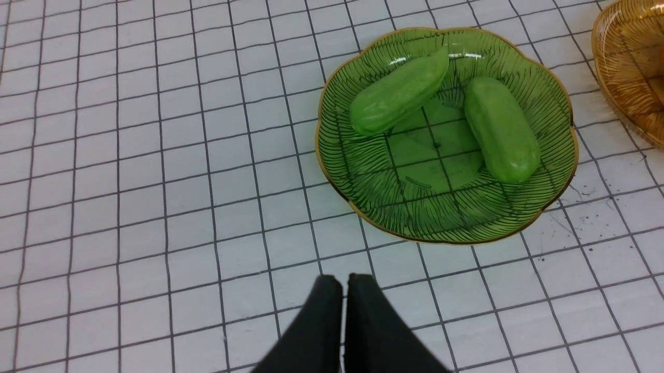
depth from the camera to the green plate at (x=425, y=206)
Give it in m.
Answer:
0.456 m
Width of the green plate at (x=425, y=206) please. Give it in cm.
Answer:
24.4 cm
